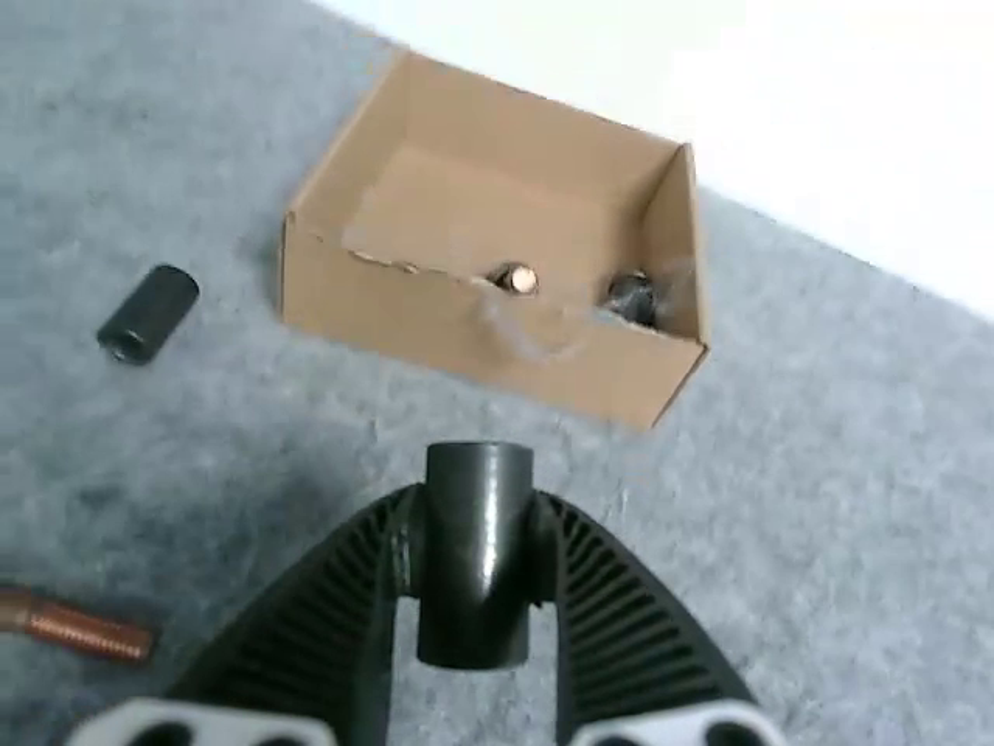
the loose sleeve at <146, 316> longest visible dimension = 3.8 centimeters.
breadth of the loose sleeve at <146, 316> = 1.8 centimeters.
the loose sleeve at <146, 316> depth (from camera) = 23.0 centimeters.
